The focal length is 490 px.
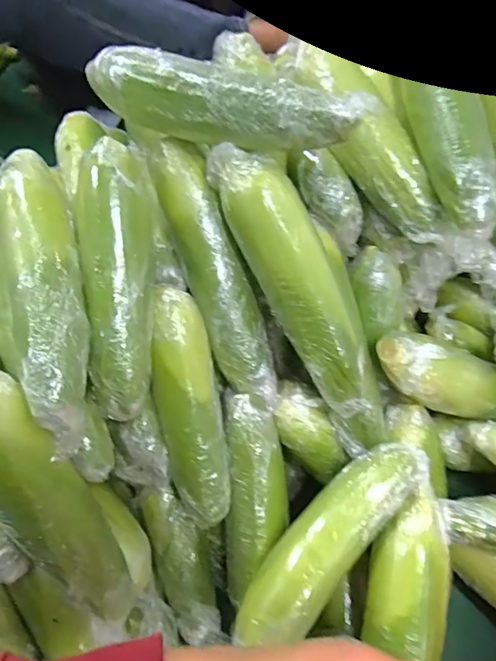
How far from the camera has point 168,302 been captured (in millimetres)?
386

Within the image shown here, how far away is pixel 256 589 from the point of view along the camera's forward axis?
382 millimetres

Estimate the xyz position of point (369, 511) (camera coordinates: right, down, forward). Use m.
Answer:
(0.091, 0.137, 0.373)

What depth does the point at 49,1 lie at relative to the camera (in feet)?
2.178

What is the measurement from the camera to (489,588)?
0.432 meters

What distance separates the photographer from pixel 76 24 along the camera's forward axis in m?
0.710

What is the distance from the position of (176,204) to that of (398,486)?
0.922 ft

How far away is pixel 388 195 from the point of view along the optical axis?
16.36 inches

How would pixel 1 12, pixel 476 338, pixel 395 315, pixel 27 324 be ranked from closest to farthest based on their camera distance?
pixel 27 324 → pixel 395 315 → pixel 476 338 → pixel 1 12

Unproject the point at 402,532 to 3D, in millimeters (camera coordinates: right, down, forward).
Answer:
(118, 155, 378)

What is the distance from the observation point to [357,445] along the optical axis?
422mm

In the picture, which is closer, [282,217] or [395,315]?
[282,217]

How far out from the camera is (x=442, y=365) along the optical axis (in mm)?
415

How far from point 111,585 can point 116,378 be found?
0.487 ft

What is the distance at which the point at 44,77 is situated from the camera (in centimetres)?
92.4

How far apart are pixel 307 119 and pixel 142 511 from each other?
13.93 inches

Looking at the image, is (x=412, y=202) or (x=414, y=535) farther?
(x=412, y=202)

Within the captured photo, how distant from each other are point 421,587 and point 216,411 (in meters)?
0.207

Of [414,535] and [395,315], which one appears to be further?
[395,315]

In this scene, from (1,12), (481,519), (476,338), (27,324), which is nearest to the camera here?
(27,324)

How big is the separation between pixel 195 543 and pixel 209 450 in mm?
107

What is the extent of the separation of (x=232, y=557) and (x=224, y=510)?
0.174 feet

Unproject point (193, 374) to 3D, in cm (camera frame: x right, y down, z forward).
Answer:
(-4.4, 3.5, 39.7)
